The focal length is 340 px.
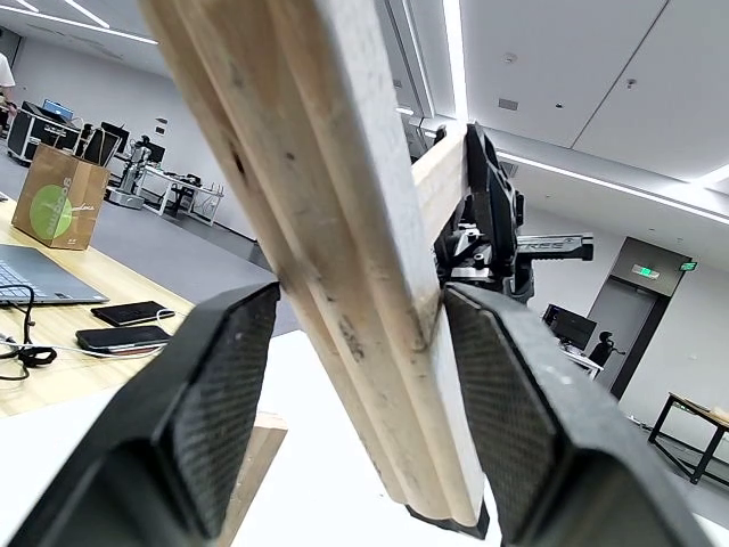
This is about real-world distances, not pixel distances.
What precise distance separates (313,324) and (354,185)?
4.2 centimetres

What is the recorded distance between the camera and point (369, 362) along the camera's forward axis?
9.6 cm

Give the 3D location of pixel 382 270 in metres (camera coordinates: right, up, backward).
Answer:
(0.004, 0.003, -0.080)

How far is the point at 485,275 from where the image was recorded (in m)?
0.182

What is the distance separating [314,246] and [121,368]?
2.261 ft

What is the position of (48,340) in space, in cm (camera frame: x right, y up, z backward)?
(-54.8, -10.1, -60.0)

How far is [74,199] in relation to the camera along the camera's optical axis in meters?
1.001

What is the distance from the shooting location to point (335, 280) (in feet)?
0.277

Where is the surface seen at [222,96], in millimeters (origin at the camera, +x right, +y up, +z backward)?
(-28, 38, -70)

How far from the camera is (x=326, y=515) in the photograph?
470 millimetres

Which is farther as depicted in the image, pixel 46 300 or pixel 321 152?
pixel 46 300

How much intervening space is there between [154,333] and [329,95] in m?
0.814

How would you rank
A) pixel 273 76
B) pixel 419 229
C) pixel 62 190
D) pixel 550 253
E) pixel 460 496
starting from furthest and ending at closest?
pixel 62 190 > pixel 550 253 > pixel 460 496 > pixel 419 229 > pixel 273 76

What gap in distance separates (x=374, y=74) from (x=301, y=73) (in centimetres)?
1.5

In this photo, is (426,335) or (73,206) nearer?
(426,335)

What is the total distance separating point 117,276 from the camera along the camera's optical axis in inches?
39.64

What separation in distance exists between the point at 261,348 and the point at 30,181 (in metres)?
1.376

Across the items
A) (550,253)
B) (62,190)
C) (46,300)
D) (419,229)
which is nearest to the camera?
(419,229)

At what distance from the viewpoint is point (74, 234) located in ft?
3.403

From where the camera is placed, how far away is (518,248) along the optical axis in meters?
0.191

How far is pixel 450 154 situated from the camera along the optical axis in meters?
0.139

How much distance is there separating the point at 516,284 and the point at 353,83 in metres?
0.155
